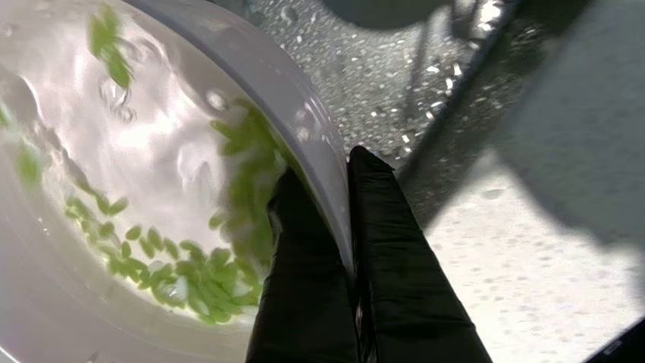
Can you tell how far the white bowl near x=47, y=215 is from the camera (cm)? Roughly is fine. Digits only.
16
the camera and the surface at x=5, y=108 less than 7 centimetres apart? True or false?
False.
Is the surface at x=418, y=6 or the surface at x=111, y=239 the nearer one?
surface at x=111, y=239
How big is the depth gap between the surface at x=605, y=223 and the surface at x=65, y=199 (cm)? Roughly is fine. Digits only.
4
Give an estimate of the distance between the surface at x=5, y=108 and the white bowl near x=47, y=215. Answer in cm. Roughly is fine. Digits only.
4
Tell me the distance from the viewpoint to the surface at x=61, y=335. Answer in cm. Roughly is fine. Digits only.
15
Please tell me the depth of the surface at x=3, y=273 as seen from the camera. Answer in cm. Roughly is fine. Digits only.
15
